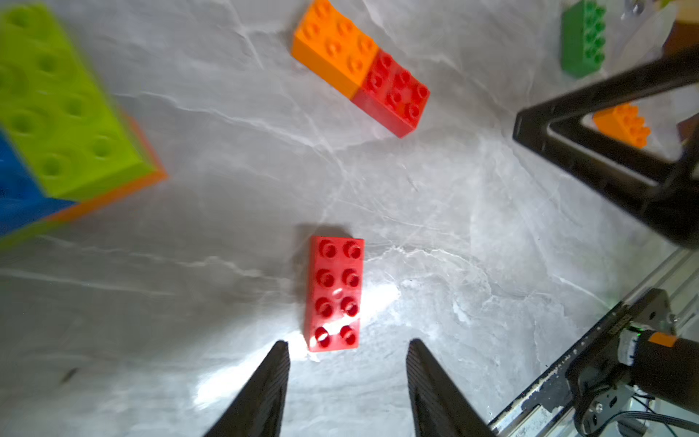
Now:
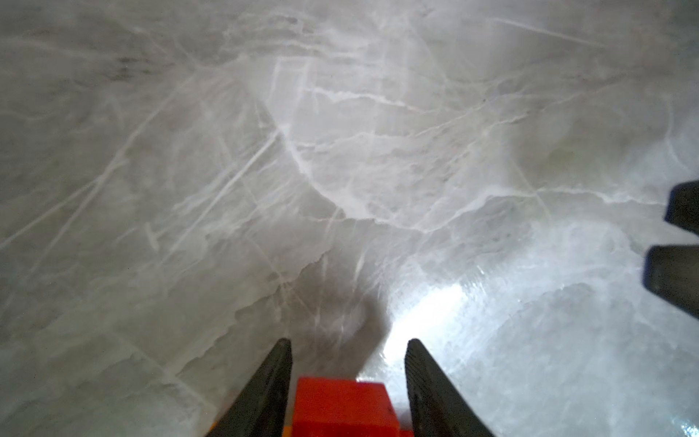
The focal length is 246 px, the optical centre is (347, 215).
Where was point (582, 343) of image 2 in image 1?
[467, 166]
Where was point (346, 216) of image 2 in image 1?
[371, 19]
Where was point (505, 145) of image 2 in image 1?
[456, 42]
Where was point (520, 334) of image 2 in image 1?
[438, 140]
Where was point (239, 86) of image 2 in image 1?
out of view
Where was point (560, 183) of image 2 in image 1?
[476, 78]
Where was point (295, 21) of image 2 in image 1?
out of view
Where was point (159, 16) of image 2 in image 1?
out of view
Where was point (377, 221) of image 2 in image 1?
[385, 32]
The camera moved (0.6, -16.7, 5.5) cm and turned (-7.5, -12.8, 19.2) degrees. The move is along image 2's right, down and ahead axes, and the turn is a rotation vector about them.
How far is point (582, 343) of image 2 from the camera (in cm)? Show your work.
In image 1: (467, 166)
Lens distortion: small, but non-square pixels can throw off triangulation
Depth by eye ≈ 12.5 cm
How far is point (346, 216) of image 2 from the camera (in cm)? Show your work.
In image 1: (371, 19)
Lens distortion: small, but non-square pixels can throw off triangulation
Depth by eye ≈ 10.8 cm
